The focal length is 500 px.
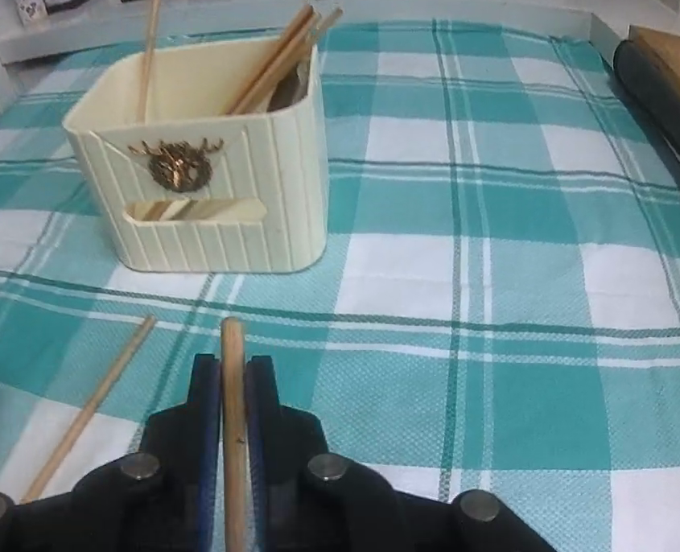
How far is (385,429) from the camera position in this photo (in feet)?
0.847

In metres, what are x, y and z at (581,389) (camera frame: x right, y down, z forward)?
(0.146, 0.068, 0.265)

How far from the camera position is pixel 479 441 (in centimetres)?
25.0

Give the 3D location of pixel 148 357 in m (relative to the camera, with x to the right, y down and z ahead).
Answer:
(-0.117, 0.052, 0.288)

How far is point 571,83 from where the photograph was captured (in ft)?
1.715

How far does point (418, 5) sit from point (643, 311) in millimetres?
505

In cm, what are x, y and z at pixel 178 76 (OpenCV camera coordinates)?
(-12.1, -15.6, 34.6)

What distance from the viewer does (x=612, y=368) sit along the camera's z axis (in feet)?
0.891

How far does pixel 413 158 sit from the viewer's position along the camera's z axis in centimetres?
42.3

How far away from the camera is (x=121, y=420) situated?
0.846 ft

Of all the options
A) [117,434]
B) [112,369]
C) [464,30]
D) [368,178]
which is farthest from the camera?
[464,30]

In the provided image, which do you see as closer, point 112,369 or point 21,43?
point 112,369

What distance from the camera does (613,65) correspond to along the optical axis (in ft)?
1.652

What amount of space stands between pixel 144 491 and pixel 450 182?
370 mm

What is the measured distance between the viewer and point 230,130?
0.252m

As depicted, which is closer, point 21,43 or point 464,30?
point 464,30

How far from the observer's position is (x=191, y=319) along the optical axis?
1.015 feet

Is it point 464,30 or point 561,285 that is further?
point 464,30

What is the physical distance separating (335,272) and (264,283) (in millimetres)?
49

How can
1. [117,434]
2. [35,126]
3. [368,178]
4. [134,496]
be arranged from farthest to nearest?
[35,126] > [368,178] > [117,434] > [134,496]

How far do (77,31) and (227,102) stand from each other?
0.516 metres

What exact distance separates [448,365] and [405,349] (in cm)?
2.7

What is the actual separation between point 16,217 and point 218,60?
0.792 feet
